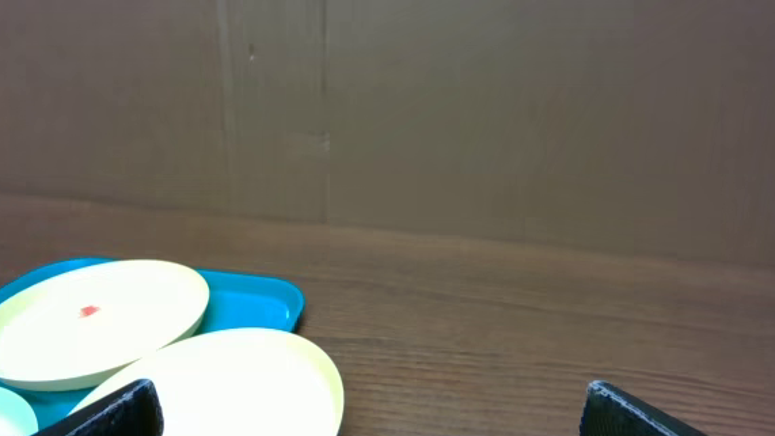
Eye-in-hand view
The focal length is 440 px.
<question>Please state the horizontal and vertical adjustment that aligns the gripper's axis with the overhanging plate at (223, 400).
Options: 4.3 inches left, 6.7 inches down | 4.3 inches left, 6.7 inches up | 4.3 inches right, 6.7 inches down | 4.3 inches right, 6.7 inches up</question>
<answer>4.3 inches left, 6.7 inches down</answer>
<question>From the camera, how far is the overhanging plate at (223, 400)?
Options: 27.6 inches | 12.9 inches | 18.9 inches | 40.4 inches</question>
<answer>12.9 inches</answer>
